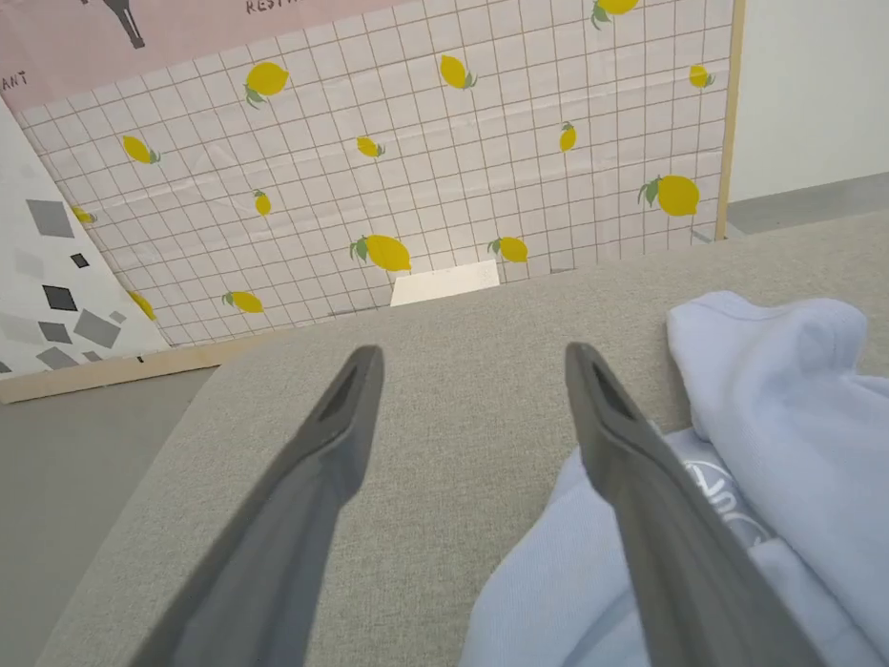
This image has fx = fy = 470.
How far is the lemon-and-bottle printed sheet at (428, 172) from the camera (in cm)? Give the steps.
Real size ≈ 126.8 cm
Endpoints: (51, 172), (720, 172)
Apparent size = 720 - 51 = 669 px
Distance from the camera = focal length × real size / apparent size = 470 × 126.8 / 669 = 89.1 cm
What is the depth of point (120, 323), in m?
1.041
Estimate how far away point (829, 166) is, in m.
1.067
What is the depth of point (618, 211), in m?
0.924
